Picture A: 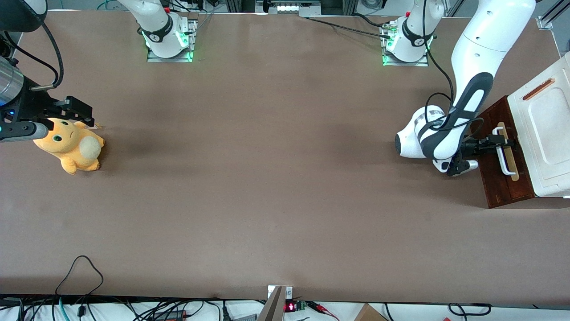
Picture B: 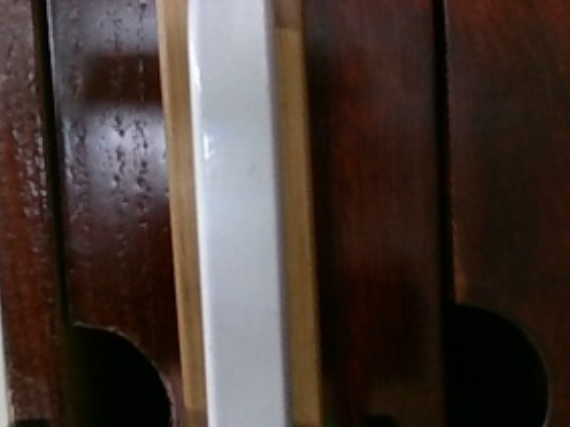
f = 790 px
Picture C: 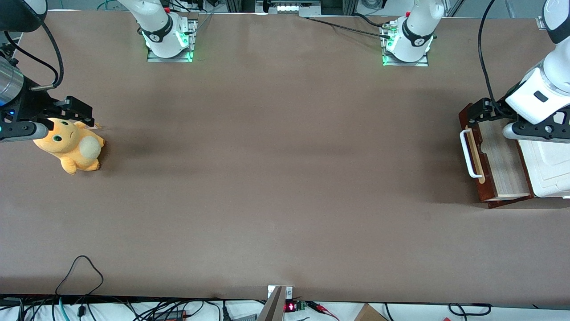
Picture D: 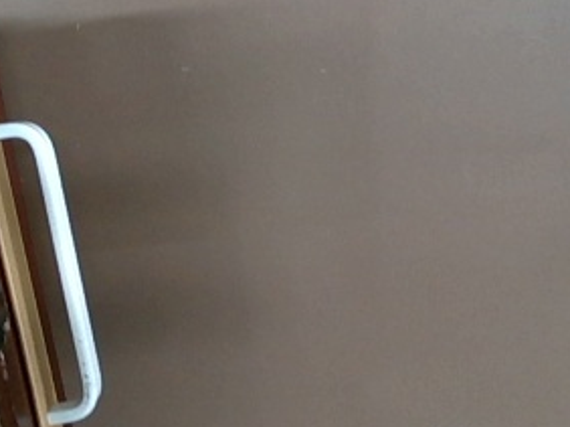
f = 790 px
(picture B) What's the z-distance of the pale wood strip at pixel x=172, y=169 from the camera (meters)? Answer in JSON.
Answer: {"estimate_m": 0.157}
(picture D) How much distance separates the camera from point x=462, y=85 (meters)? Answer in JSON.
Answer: {"estimate_m": 0.544}
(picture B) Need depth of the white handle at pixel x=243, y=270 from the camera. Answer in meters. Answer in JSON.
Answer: {"estimate_m": 0.132}
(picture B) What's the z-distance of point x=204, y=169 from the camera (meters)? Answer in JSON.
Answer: {"estimate_m": 0.129}
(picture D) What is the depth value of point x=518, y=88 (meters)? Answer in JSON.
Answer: {"estimate_m": 0.544}
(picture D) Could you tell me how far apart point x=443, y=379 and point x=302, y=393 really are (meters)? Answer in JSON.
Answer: {"estimate_m": 0.106}
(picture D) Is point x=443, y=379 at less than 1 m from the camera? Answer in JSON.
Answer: {"estimate": true}
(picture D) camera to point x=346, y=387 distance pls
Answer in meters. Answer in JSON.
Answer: {"estimate_m": 0.601}
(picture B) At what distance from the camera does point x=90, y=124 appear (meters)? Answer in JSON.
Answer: {"estimate_m": 0.159}
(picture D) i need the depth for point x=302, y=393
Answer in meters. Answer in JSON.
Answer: {"estimate_m": 0.603}
